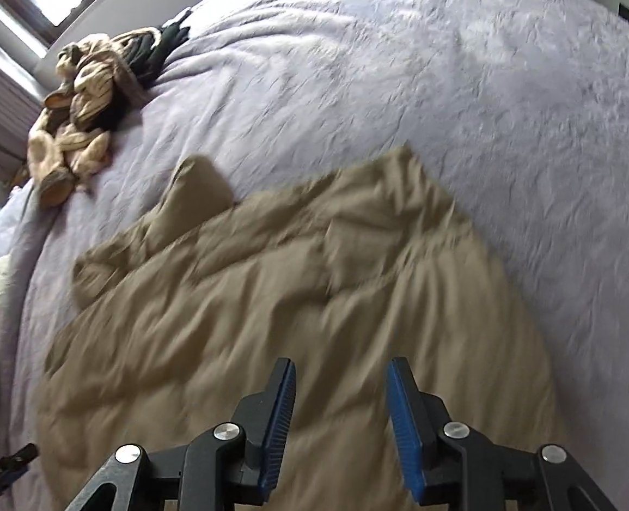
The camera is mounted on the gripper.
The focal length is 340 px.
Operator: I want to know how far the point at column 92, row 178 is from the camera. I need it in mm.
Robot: Estimated at 557 mm.
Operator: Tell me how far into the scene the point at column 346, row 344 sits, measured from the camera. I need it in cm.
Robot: Its depth is about 17 cm.
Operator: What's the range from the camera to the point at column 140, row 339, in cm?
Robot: I'd estimate 22 cm.
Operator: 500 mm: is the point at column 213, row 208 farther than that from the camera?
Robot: No
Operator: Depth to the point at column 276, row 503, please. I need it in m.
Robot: About 0.15 m from the camera.
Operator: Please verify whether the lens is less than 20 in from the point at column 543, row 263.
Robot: Yes
